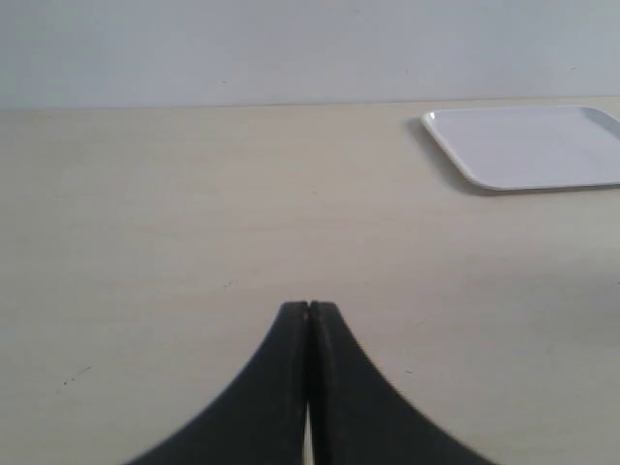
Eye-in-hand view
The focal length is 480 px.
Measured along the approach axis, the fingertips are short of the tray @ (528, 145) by 37.1 cm.
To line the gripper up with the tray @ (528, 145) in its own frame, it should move 21.8 cm to the right and 3.5 cm down.
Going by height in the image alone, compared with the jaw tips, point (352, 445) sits lower.
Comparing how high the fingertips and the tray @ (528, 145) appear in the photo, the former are lower.
